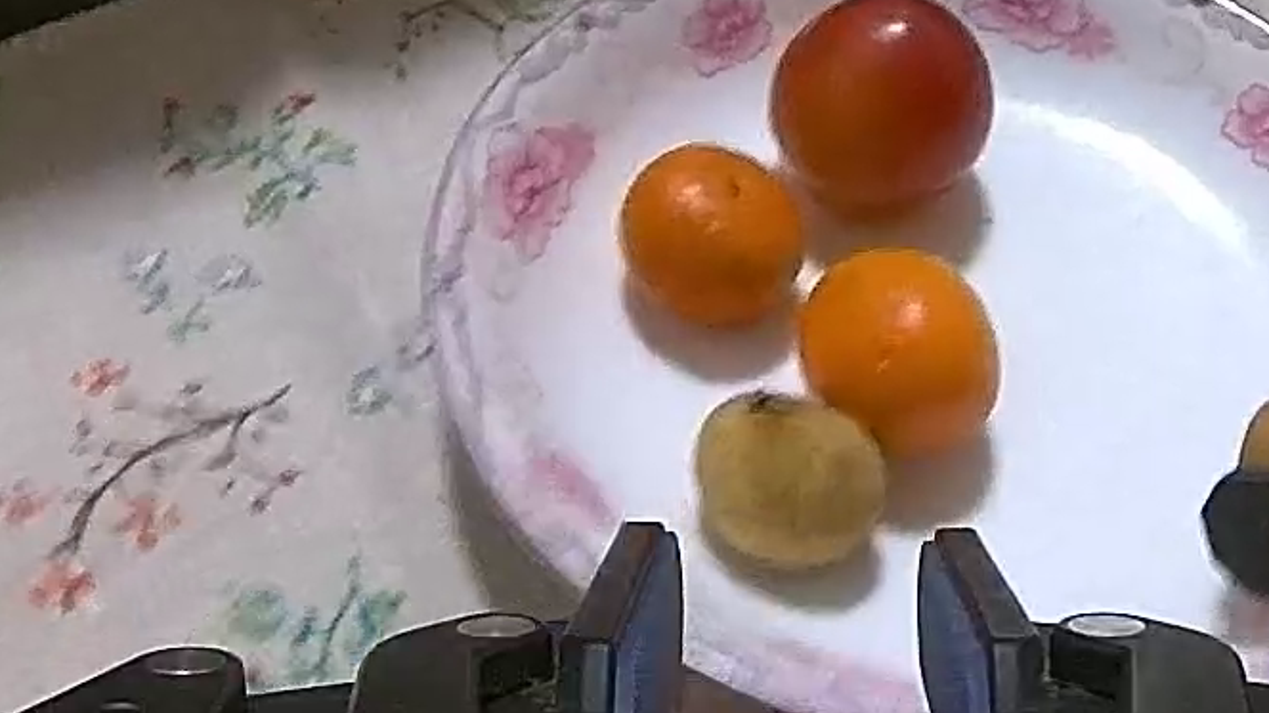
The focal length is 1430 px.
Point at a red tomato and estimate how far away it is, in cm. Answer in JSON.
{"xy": [878, 100], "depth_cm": 25.4}
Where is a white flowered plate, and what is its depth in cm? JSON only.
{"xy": [1195, 220], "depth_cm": 27.7}
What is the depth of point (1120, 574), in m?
0.225
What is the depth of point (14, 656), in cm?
19.9
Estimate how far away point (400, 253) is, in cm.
26.3
